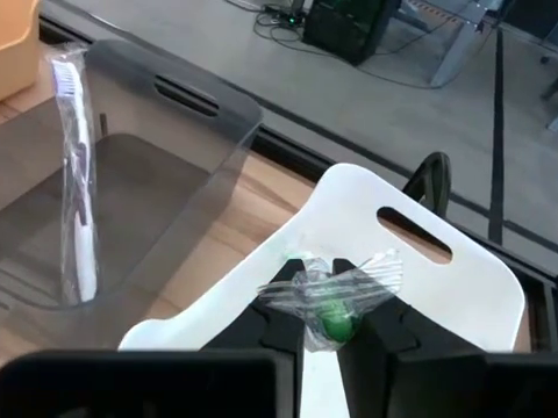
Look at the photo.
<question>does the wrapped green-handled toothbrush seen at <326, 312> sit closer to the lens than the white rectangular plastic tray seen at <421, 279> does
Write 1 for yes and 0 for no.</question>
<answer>1</answer>
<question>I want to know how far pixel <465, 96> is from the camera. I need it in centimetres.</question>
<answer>It's roughly 279 centimetres from the lens.</answer>
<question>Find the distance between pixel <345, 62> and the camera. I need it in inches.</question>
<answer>I'd estimate 105 inches.</answer>
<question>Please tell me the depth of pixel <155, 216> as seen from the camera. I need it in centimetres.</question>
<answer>About 29 centimetres from the camera.</answer>
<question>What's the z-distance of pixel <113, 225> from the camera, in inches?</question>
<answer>Estimated at 11 inches.</answer>
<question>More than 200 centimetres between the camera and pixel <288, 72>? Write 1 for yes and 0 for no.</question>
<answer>1</answer>
